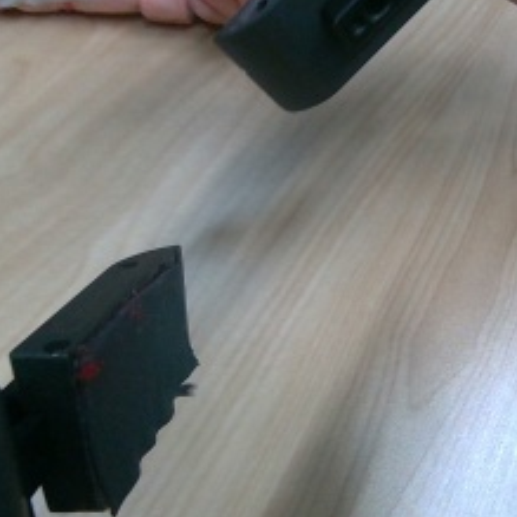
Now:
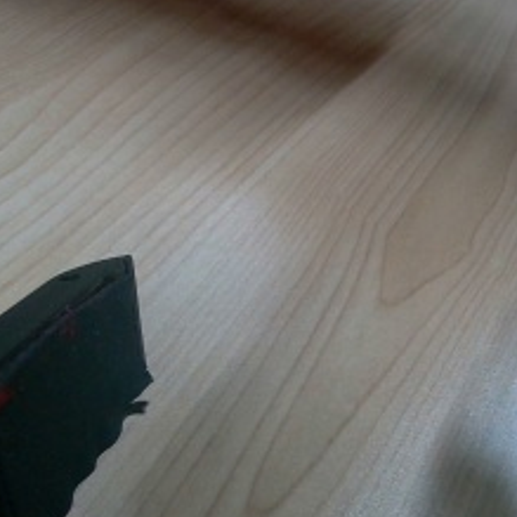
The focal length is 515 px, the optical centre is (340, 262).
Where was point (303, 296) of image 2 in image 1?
[353, 406]
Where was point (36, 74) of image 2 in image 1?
[110, 208]
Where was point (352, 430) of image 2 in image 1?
[399, 516]
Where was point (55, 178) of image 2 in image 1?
hidden
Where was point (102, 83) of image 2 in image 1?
[166, 213]
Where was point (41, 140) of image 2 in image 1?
hidden
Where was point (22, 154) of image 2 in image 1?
hidden
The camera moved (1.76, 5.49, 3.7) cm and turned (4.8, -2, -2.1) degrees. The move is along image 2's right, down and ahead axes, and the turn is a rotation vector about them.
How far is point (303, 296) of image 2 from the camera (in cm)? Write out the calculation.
Same point in image 1: (353, 406)
Lens distortion: small
Corrected for the turn = (353, 406) rotated by (-4.8, 2, 2.1) degrees = (365, 455)
Parallax in y = 455 - 296 = 159 px
Pixels from centre = 455 - 262 = 193 px
Depth = (focal length * move down - pixels from centre * move ahead) / parallax = (515 * 5.49 - 193 * 3.7) / 159 = (2827.35 - 714.1) / 159 = 2113.25 / 159 = 13.3 cm
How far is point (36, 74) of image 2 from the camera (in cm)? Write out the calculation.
Same point in image 1: (110, 208)
Lens distortion: small
Corrected for the turn = (110, 208) rotated by (-4.8, 2, 2.1) degrees = (134, 244)
Parallax in y = 244 - 74 = 170 px
Pixels from centre = 244 - 262 = -18 px
Depth = (focal length * move down - pixels from centre * move ahead) / parallax = (515 * 5.49 - (-18) * 3.7) / 170 = (2827.35 - (-66.6)) / 170 = 2893.95 / 170 = 17.0 cm
